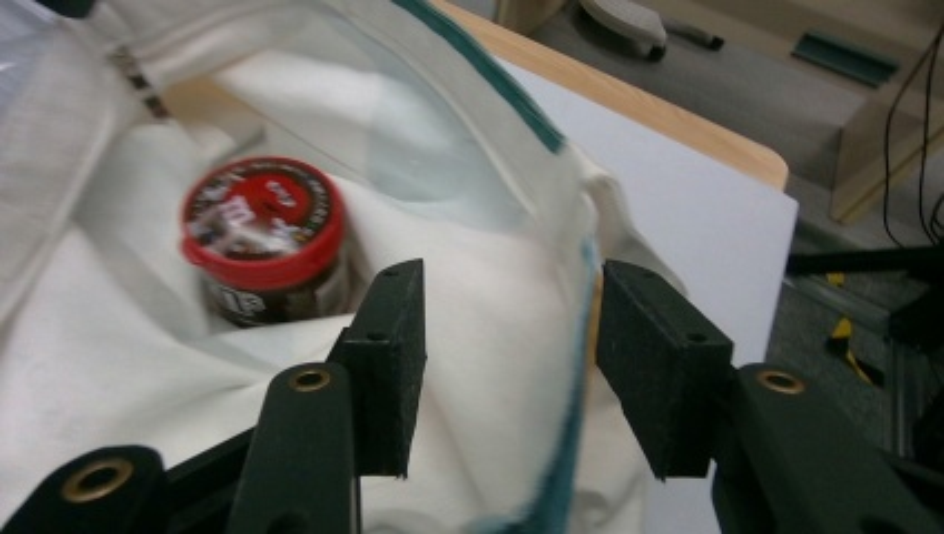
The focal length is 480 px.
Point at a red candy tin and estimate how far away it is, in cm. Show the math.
Position in the image: (263, 210)
Edges: (258, 158), (269, 322)
Apparent size = sqrt((269 - 258)**2 + (322 - 158)**2) = 164 px
Physical size ~ 7.4 cm
Depth = focal length * physical size / apparent size = 480 * 7.4 / 164 = 21.7 cm
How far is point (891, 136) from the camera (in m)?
1.199
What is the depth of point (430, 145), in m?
0.249
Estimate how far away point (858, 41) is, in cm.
110.6
